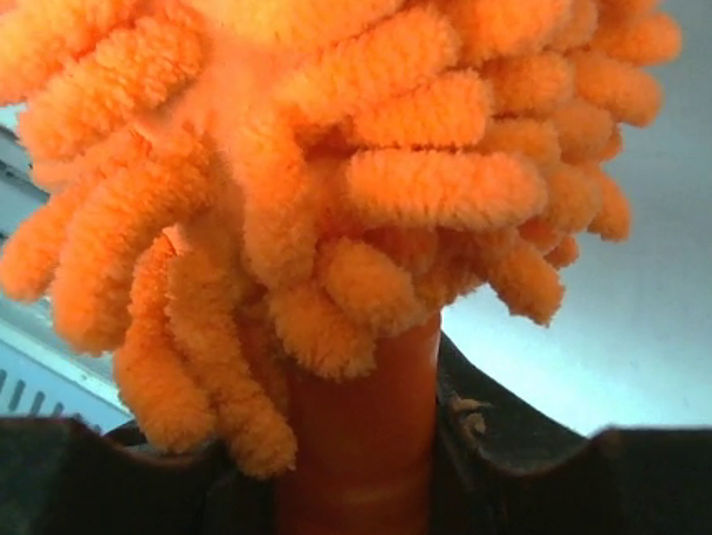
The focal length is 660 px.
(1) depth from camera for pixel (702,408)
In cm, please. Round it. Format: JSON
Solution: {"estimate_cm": 26}
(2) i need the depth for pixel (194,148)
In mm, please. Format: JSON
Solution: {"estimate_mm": 71}
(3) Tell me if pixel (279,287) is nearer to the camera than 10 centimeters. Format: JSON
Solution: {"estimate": true}
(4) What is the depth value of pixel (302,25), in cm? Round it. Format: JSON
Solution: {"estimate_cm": 6}
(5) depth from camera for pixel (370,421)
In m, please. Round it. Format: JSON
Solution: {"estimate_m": 0.08}
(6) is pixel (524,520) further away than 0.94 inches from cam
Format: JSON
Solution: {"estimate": true}
